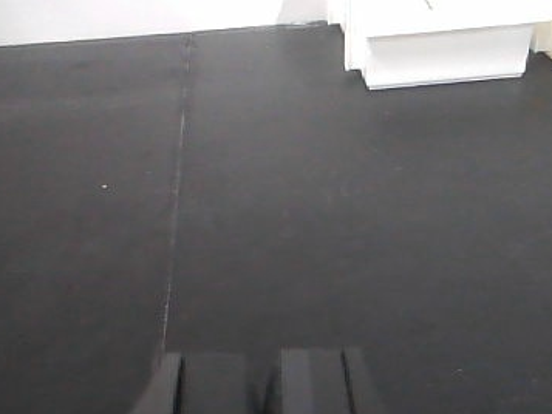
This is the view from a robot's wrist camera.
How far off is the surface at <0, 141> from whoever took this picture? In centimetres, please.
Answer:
57.8 cm
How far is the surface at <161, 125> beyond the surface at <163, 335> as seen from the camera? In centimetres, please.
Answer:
21.8 cm
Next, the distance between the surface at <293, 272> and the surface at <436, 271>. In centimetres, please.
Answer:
7.5 cm
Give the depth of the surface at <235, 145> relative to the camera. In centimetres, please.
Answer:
54.8 cm
